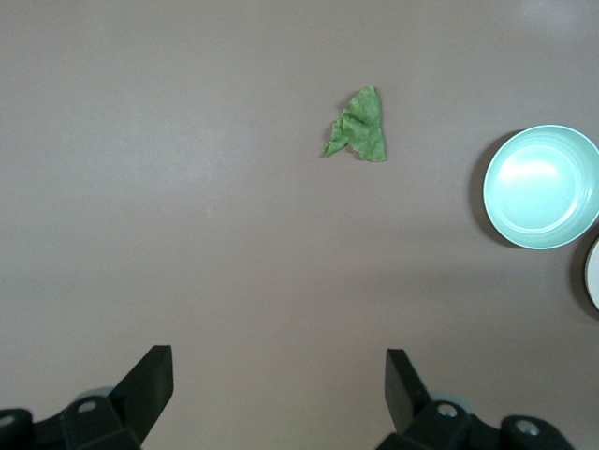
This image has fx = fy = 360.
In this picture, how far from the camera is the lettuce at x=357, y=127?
57.0 centimeters

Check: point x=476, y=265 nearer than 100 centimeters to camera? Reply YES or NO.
YES

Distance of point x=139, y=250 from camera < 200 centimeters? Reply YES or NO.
YES

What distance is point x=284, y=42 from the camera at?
57.5 centimeters

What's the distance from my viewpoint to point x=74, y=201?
60.4 centimeters

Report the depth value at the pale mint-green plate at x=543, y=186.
59.6 centimeters

